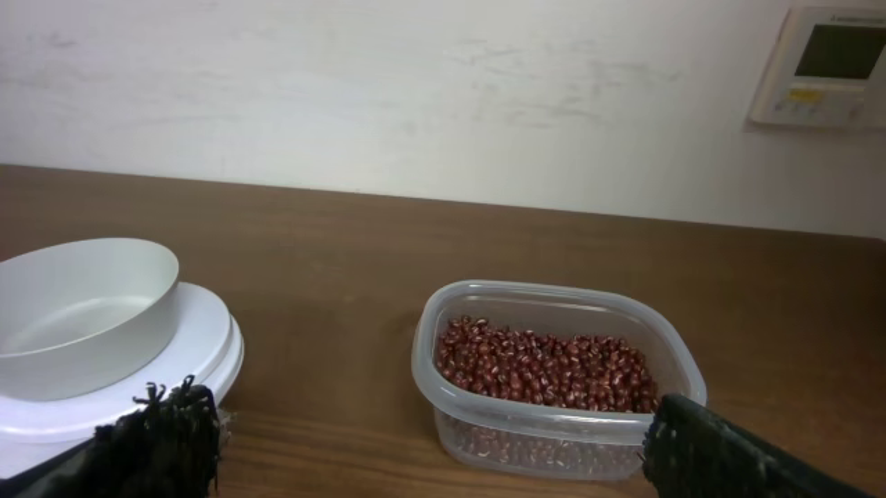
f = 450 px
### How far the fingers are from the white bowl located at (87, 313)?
The Euclidean distance from the gripper fingertips to the white bowl located at (87, 313) is 32.6cm.

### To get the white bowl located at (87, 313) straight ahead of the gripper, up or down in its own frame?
In the tool frame, pointing straight at the white bowl located at (87, 313) requires the gripper to move down.

